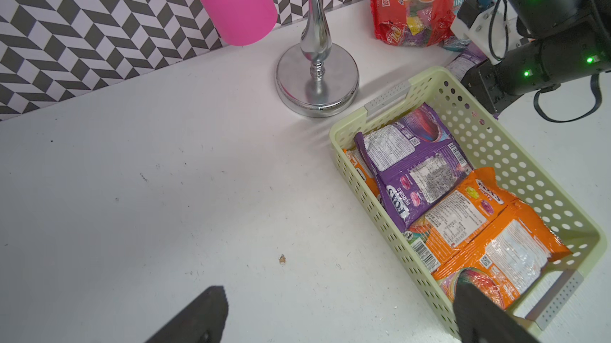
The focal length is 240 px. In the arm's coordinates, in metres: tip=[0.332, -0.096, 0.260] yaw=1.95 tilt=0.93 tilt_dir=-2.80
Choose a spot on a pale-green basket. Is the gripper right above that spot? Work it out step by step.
Pale-green basket: at (524, 161)
Going straight down, the gripper lands at: (319, 283)
Offset right in the picture ~ 0.263 m
Offset up in the picture ~ 0.136 m
Picture right, in the arm's axes = (cos(yaw), sin(yaw)) = (cos(1.95), sin(1.95)) = (-0.370, 0.929)
Picture up, in the arm's axes = (-sin(yaw), cos(yaw)) = (-0.929, -0.370)
Move = offset right * picture right + offset up * picture up = 0.263 * (-0.370, 0.929) + 0.136 * (-0.929, -0.370) = (-0.224, 0.194) m
Goal = tip + move = (0.332, -0.096) + (-0.224, 0.194) = (0.108, 0.098) m
Length of the move = sqrt((-0.224)**2 + 0.194**2) = 0.296 m
Lined up (within 0.02 m)? 0.296 >= 0.02, so no
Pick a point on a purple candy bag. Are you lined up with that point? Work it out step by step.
Purple candy bag: at (411, 161)
Going straight down, the gripper lands at: (319, 283)
Offset right in the picture ~ 0.124 m
Offset up in the picture ~ 0.143 m
Picture right, in the arm's axes = (cos(yaw), sin(yaw)) = (cos(1.95), sin(1.95)) = (-0.370, 0.929)
Picture up, in the arm's axes = (-sin(yaw), cos(yaw)) = (-0.929, -0.370)
Move = offset right * picture right + offset up * picture up = 0.124 * (-0.370, 0.929) + 0.143 * (-0.929, -0.370) = (-0.179, 0.062) m
Goal = tip + move = (0.332, -0.096) + (-0.179, 0.062) = (0.153, -0.034) m
Length of the move = sqrt((-0.179)**2 + 0.062**2) = 0.189 m
Lined up (within 0.02 m)? 0.189 >= 0.02, so no
